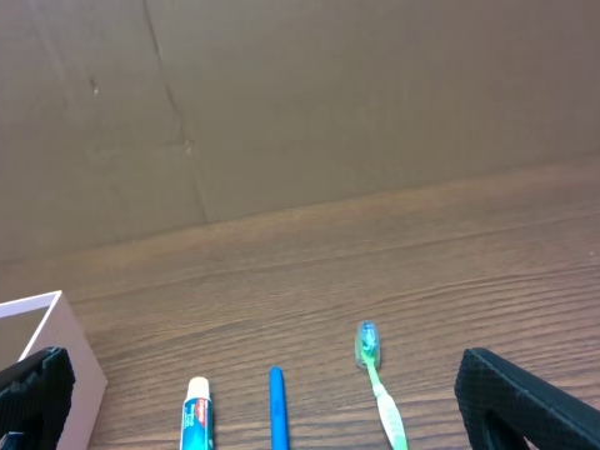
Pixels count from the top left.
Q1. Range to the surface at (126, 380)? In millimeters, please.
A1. about 354 mm

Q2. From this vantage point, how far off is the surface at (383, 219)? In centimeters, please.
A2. about 56 cm

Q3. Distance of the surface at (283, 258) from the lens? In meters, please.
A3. about 0.51 m

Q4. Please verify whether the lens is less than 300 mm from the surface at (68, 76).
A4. no

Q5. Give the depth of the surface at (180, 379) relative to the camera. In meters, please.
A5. about 0.35 m

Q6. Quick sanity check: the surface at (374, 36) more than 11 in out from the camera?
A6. yes

